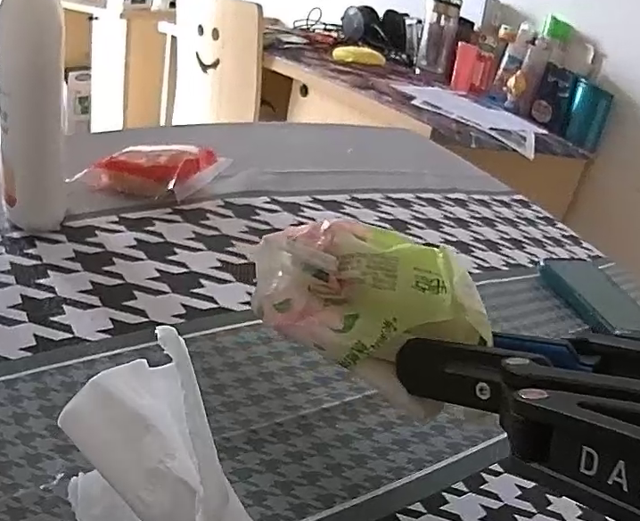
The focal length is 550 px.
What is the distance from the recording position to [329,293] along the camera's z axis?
19.3 centimetres

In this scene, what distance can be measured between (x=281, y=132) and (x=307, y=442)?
38.7cm

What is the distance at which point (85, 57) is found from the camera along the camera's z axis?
2231 millimetres

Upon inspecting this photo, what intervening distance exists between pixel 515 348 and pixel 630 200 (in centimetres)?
107.7

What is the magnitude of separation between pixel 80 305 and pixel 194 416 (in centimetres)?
13.8

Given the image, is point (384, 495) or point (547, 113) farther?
point (547, 113)

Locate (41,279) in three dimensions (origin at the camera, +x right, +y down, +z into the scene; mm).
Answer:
(-137, 4, 250)

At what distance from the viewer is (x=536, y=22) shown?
1143 millimetres

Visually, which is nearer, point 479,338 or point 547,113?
point 479,338

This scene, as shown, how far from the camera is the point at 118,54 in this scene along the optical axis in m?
1.64

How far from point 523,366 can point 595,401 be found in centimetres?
3.3

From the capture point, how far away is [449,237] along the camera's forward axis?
407mm

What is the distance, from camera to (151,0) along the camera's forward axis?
65.97 inches

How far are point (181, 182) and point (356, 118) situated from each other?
579mm

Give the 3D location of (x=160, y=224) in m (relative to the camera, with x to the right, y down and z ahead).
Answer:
(-0.094, -0.024, 0.322)

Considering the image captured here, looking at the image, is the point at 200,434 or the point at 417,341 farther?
the point at 417,341

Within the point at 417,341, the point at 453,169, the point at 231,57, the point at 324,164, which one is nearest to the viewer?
the point at 417,341

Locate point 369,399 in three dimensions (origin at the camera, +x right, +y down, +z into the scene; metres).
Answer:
(0.022, 0.058, 0.228)

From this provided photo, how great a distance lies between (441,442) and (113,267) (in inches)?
7.18

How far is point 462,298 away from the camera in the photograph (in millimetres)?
182

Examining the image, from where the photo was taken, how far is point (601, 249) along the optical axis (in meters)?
1.11

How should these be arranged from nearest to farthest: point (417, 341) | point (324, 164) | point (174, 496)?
point (174, 496) < point (417, 341) < point (324, 164)

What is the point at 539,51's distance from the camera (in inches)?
42.65
